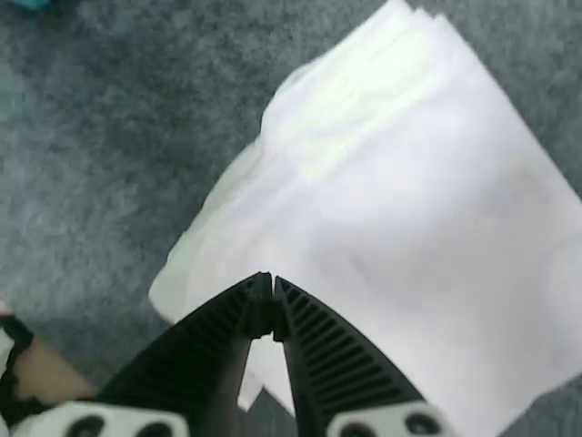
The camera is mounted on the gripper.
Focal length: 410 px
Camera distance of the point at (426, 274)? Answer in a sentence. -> The depth of the point at (426, 274) is 18.1cm.
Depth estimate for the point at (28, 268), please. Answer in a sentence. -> The point at (28, 268) has a depth from the camera of 17.9cm.
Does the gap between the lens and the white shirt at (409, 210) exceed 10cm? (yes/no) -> Yes
